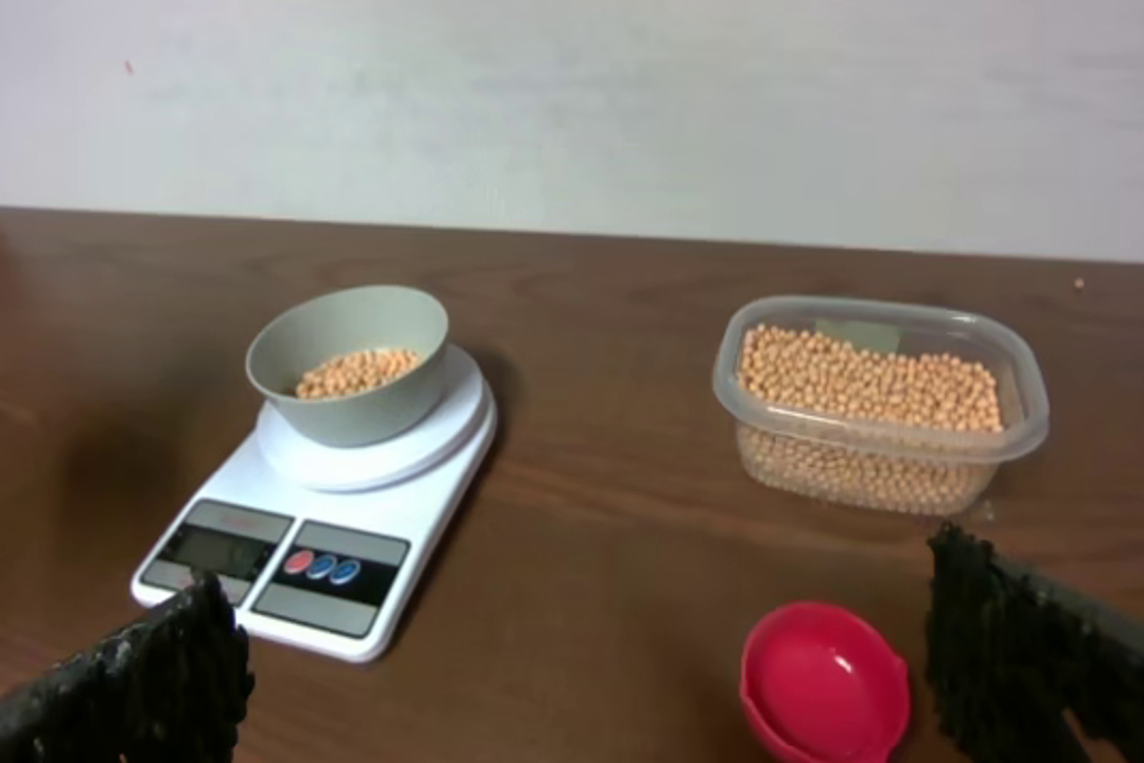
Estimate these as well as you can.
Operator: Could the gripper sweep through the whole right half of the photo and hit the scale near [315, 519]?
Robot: no
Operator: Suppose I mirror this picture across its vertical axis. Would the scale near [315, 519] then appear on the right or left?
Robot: right
